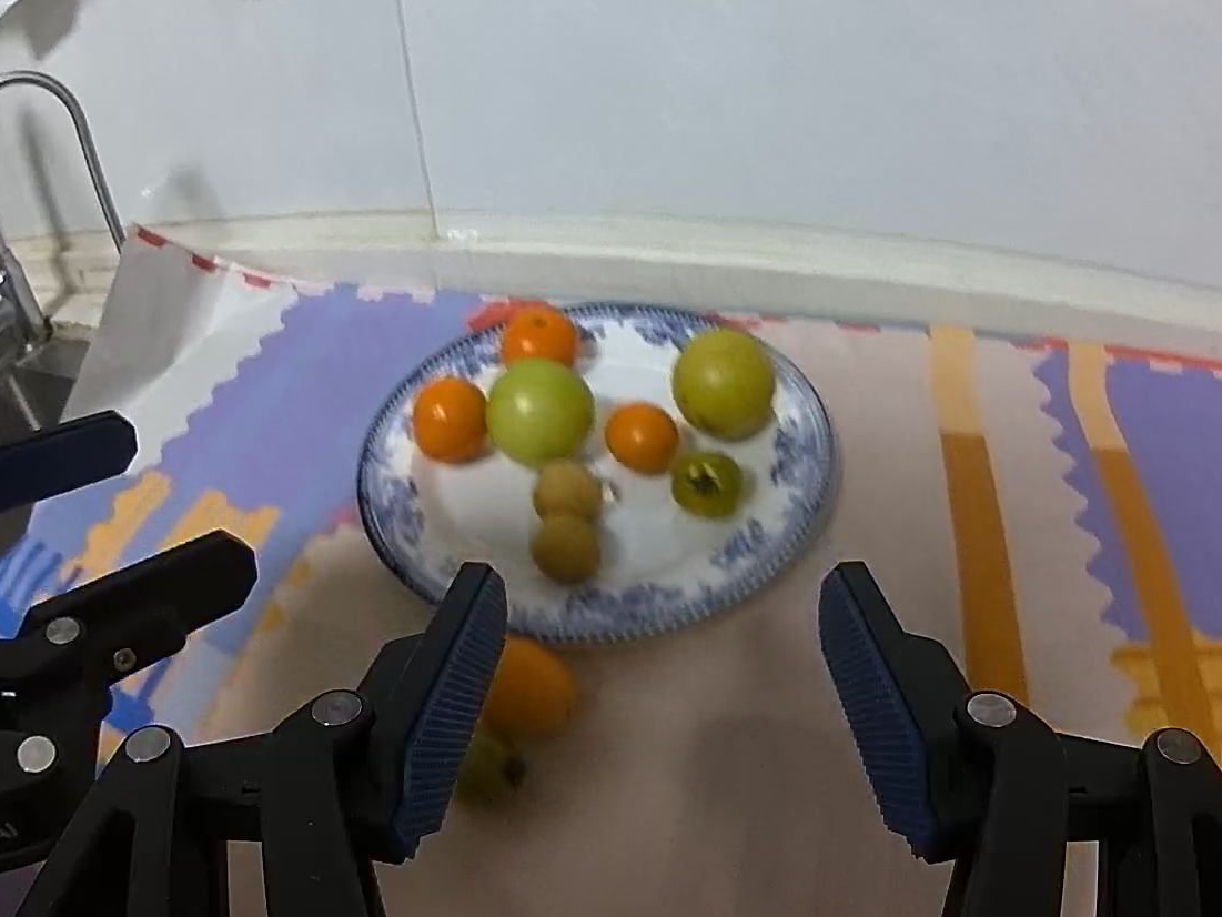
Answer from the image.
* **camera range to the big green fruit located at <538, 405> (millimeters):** 286
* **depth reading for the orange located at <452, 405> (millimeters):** 296
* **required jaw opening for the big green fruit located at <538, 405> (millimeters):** 47
